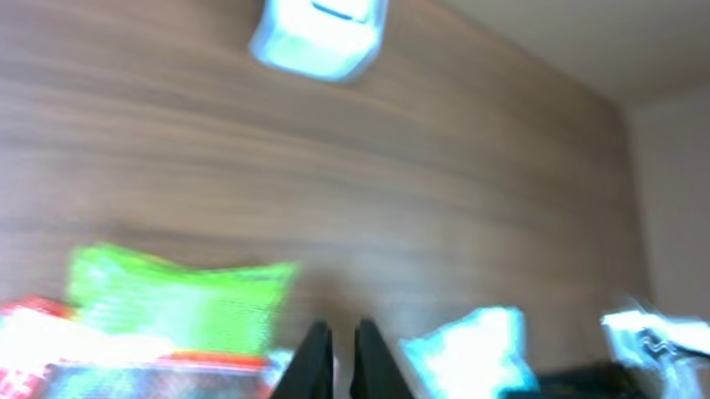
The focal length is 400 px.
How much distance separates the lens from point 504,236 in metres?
0.517

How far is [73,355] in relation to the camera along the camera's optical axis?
0.226 meters

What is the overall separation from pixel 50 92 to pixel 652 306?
94.7 cm

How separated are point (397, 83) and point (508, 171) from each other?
212 mm

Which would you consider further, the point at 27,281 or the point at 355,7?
the point at 355,7

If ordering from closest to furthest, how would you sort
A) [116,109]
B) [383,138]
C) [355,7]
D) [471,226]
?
[116,109]
[355,7]
[383,138]
[471,226]

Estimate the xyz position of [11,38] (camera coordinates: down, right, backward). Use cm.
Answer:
(-10.4, -22.1, -24.7)

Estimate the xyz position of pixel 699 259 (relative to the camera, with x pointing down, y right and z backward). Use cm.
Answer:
(10.7, 61.9, -71.8)

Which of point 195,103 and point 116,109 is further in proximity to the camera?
point 195,103

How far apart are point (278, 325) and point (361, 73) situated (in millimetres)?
264

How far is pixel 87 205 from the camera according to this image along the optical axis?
257 millimetres

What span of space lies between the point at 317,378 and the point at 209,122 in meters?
0.285

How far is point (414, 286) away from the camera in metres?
0.412

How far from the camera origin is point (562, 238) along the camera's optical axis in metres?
0.602

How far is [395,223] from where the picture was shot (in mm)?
412

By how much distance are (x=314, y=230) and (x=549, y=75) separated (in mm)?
533

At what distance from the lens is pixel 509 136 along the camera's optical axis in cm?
56.2

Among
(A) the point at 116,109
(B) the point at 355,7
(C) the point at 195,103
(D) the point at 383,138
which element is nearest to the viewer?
(A) the point at 116,109

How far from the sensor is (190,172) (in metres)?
0.300

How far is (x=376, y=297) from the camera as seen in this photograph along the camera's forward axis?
1.252 ft

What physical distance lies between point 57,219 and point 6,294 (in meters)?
0.050

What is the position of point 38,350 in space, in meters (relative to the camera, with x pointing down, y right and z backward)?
(0.087, -0.182, -0.220)

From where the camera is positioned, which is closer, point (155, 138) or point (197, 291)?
point (197, 291)
